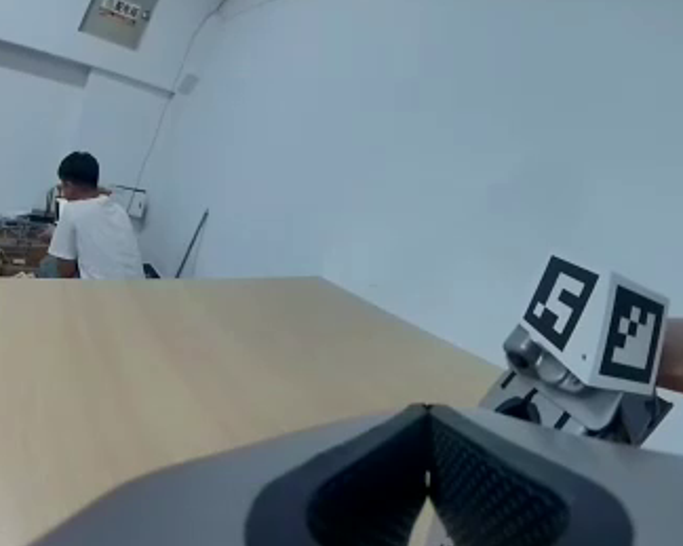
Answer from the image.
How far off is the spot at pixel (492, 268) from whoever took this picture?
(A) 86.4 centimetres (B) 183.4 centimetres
A
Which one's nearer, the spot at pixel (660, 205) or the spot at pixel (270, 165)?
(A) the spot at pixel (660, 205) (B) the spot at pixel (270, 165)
A
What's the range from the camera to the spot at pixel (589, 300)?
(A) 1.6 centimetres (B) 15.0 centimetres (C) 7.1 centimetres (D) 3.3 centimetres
B
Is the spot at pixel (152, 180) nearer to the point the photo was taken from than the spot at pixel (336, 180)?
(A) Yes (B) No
B
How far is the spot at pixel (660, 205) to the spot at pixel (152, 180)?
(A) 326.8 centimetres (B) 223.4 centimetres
A
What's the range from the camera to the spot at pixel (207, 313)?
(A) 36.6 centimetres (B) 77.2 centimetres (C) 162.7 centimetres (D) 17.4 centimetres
B
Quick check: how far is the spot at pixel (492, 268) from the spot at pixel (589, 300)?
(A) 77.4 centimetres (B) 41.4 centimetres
A
